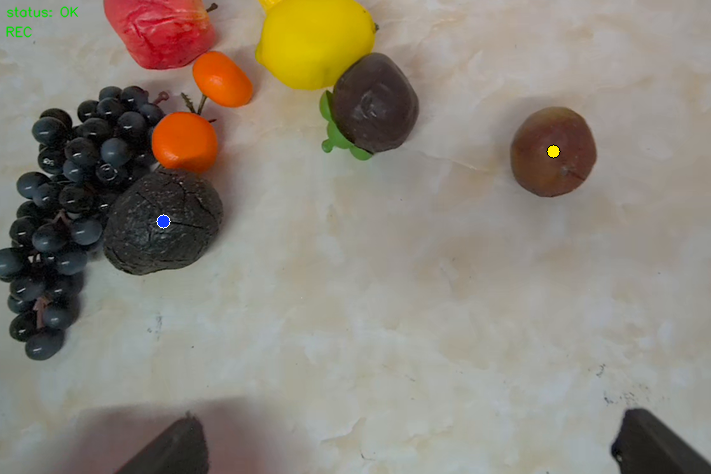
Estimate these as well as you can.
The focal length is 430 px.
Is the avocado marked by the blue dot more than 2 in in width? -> Yes
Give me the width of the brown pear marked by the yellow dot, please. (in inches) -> Approx. 2.0 in
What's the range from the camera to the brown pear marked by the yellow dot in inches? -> Approx. 9.7 in
